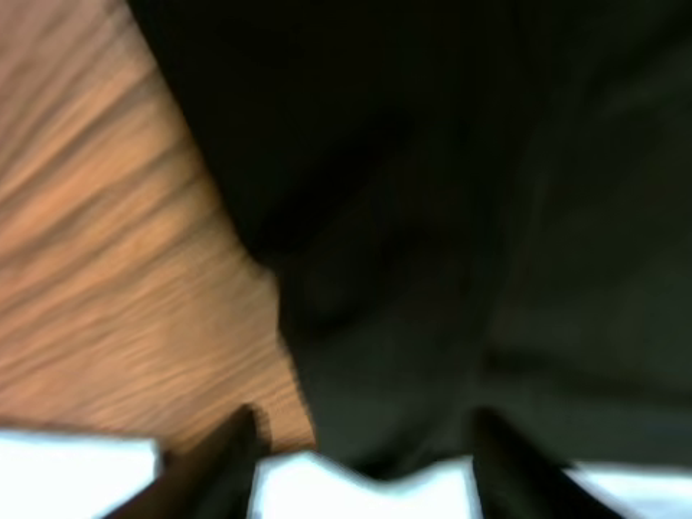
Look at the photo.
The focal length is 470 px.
**Estimate the real-world distance between the black garment at (557,216) and the spot at (567,98). Use millimetres.**
28 millimetres

**depth check: the spot at (64,228) vs the spot at (463,333), which is farther**
The spot at (463,333)

**Does the camera see the spot at (620,447) at a greater distance than the black garment at (557,216)? Write 1 for yes and 0 for no.**
1

**Range to the spot at (270,397) (millimetres)?**
150 millimetres

**Depth reading at the spot at (684,280) (millimetres)?**
116 millimetres

**The spot at (188,287): more than 60 millimetres from the lens or not? Write 1 for yes and 0 for no.**
1

**How far do you reckon the spot at (64,228) is from the spot at (684,280) (millimetres)?**
150 millimetres

**How far from the camera would you say the spot at (567,98) is (millimetres)?**
86 millimetres

